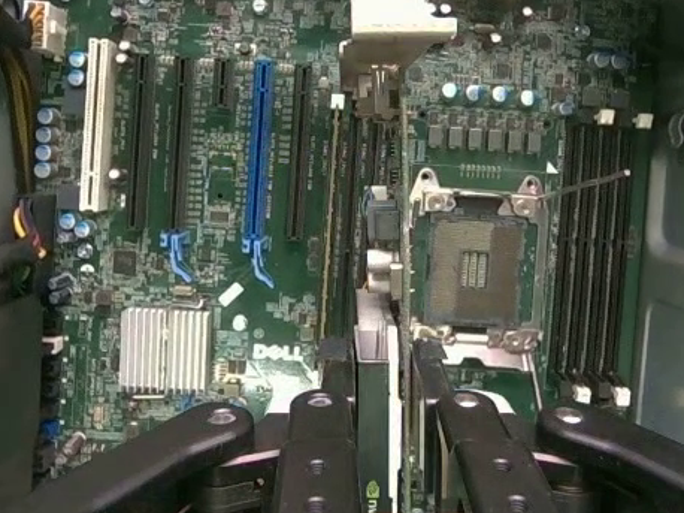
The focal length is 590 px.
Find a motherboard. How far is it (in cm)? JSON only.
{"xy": [230, 198], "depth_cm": 30.6}
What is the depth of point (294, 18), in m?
0.306
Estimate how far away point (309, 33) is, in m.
0.307
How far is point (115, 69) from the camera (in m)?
0.298
